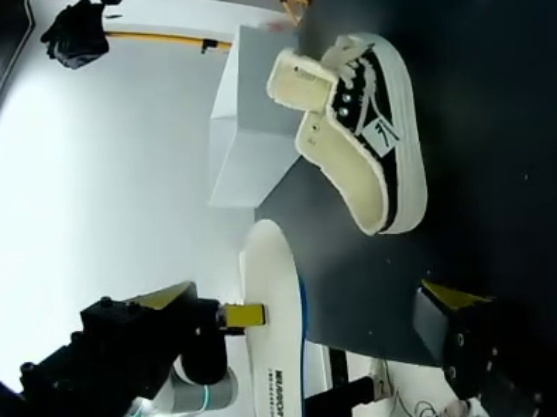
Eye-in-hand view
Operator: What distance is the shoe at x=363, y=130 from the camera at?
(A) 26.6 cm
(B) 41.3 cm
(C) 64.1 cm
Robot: A
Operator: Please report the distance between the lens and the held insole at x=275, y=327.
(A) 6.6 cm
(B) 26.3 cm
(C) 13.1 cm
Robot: B
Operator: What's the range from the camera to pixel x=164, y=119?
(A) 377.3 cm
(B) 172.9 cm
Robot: B
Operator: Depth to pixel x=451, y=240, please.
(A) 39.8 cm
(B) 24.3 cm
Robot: B
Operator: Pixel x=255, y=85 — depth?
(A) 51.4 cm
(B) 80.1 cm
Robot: A
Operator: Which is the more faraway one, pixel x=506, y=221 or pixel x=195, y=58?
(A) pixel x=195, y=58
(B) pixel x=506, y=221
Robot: A
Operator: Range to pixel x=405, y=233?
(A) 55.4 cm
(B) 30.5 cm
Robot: B
